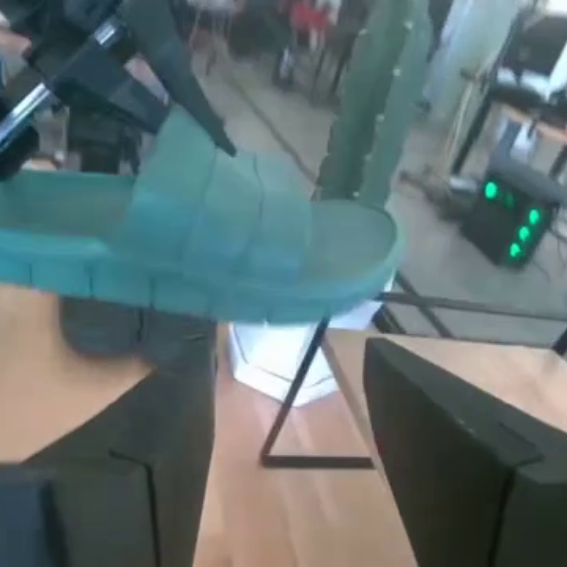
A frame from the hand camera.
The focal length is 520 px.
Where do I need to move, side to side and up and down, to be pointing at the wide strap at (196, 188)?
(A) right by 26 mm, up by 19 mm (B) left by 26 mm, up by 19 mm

B

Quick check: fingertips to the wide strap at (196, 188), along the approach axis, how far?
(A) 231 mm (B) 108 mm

B

